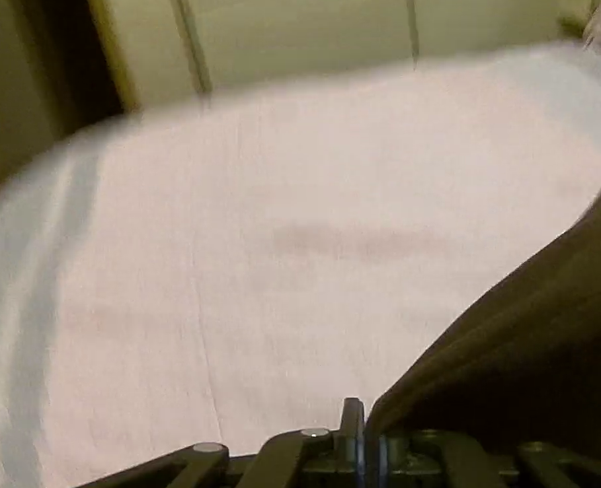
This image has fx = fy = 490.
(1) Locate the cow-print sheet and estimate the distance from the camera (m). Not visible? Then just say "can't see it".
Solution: can't see it
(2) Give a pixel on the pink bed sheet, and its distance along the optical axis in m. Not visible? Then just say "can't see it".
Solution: 263,265, 0.600 m
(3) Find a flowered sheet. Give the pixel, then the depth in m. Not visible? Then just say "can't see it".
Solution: can't see it
